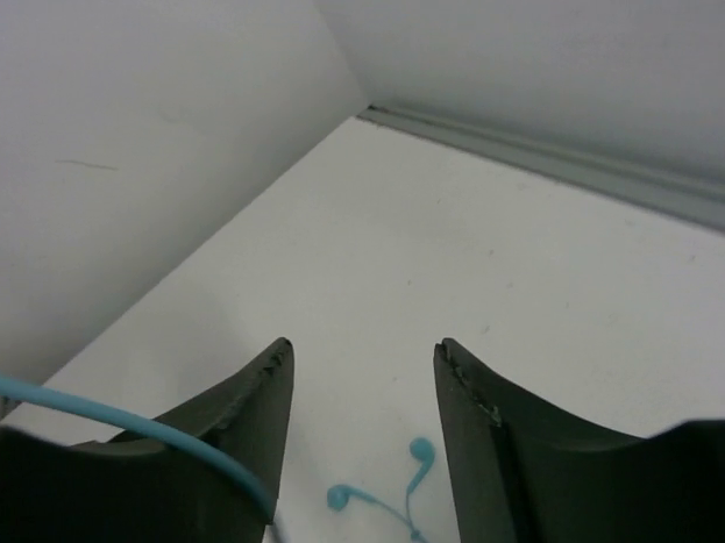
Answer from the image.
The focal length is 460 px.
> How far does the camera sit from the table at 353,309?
Maybe 451 mm.
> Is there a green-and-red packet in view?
No
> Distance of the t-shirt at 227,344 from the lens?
This photo doesn't show any t-shirt.
